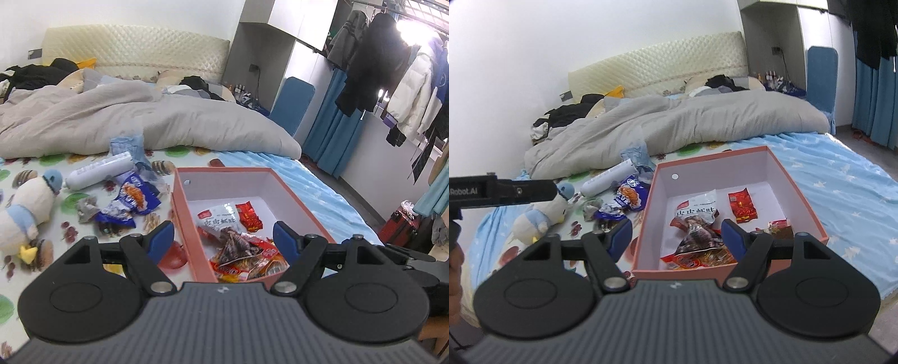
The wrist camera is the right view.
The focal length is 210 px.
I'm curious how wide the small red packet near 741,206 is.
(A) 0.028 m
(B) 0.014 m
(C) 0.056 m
C
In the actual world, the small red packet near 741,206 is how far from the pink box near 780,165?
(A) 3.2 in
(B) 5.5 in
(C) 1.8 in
B
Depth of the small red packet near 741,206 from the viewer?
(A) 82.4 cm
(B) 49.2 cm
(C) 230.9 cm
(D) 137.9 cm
B
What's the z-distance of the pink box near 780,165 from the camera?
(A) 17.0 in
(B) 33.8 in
A
